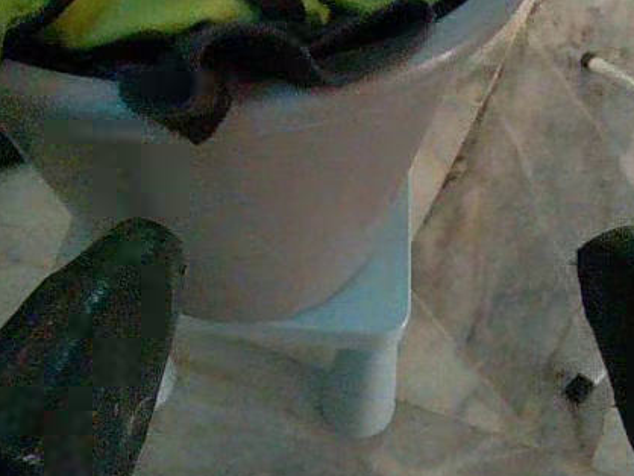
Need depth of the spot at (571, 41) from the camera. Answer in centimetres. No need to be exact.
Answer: 104
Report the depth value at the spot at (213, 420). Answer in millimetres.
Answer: 719
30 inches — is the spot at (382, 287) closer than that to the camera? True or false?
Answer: True
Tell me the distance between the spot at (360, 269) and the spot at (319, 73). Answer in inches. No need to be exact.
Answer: 13
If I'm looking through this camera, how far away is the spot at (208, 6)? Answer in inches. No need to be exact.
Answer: 8
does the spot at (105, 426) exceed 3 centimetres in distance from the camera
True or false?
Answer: True
